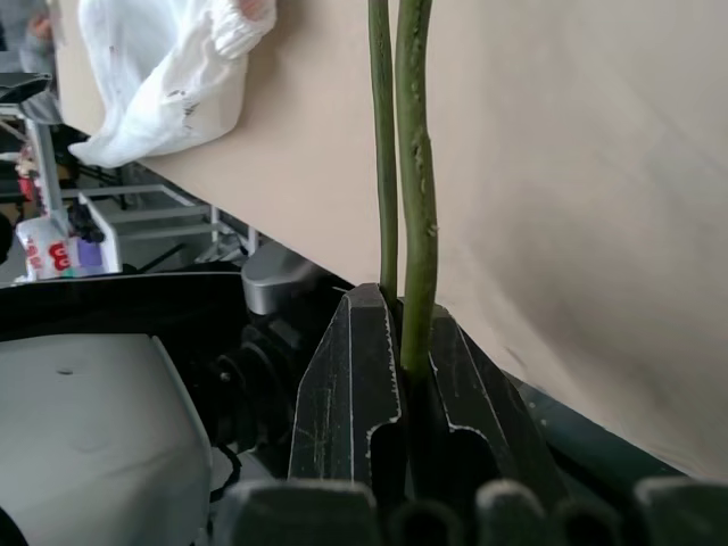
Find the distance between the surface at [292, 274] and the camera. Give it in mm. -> 439 mm
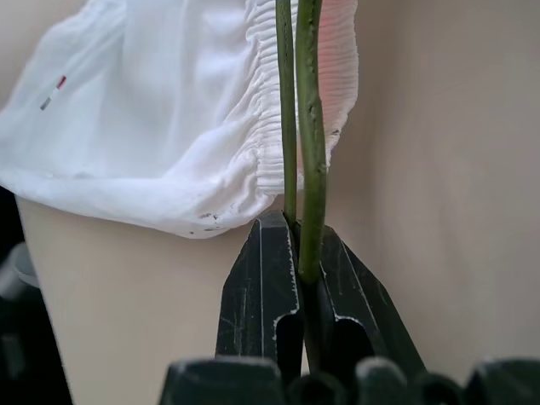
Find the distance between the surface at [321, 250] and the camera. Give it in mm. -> 67 mm
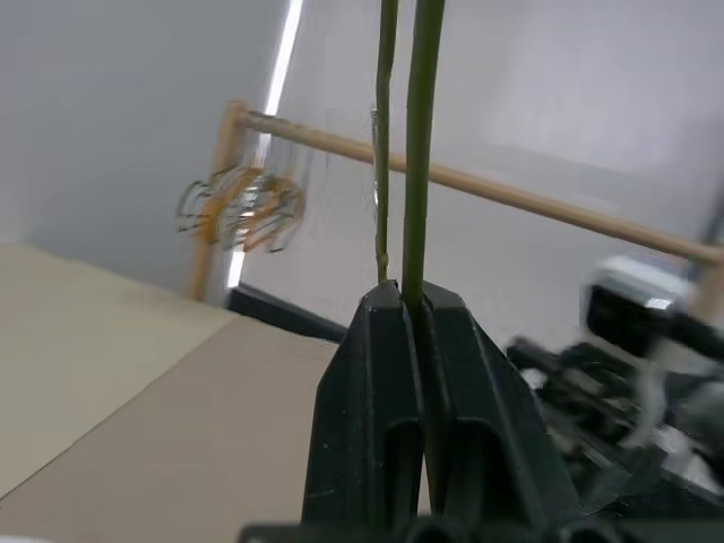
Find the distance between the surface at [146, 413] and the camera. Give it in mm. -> 455 mm
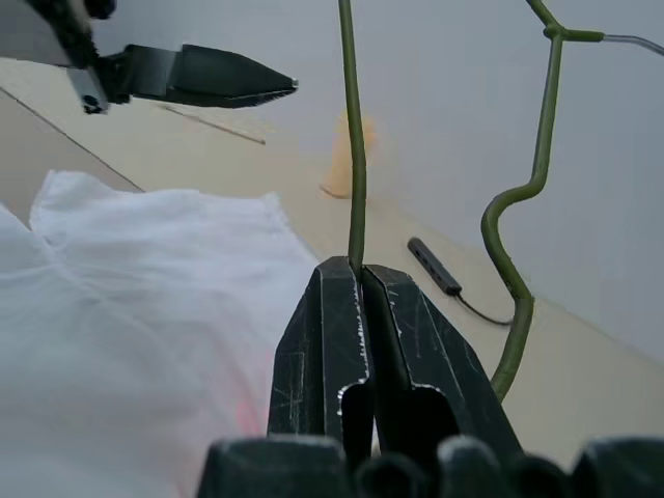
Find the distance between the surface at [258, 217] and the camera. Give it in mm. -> 477 mm
